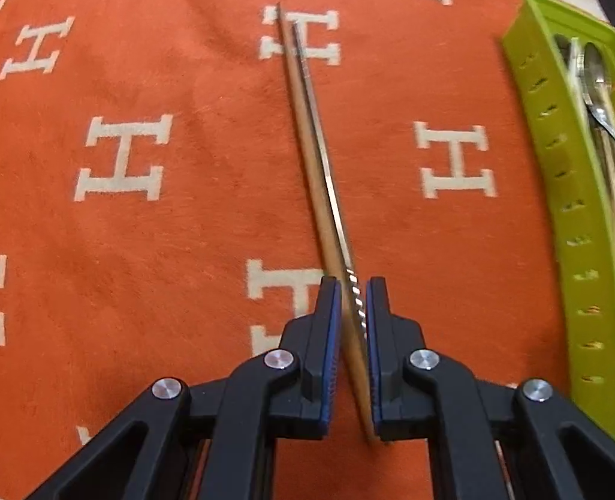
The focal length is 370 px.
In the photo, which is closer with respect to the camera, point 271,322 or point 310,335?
point 310,335

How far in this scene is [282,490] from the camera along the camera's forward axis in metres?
0.144

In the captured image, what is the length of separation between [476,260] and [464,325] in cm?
3.4

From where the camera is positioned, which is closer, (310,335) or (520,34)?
(310,335)

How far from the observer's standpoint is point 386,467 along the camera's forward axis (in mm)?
152

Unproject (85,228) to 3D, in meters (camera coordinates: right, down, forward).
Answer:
(-0.105, -0.006, 0.152)

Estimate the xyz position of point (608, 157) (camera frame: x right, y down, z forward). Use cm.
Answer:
(21.6, -5.8, 19.5)

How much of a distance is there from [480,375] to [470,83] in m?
0.172

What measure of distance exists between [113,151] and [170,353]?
97 mm

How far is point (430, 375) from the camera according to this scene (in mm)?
77

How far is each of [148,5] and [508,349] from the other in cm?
28.7

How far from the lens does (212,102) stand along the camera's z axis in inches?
6.70

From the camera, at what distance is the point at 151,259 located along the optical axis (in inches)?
6.08

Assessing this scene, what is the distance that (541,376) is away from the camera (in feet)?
0.557

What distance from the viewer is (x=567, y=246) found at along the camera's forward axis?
0.175 meters

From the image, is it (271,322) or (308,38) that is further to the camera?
(308,38)

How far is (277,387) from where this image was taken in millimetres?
81

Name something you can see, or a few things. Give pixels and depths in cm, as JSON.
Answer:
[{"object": "green tray", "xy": [564, 182], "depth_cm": 17.3}]
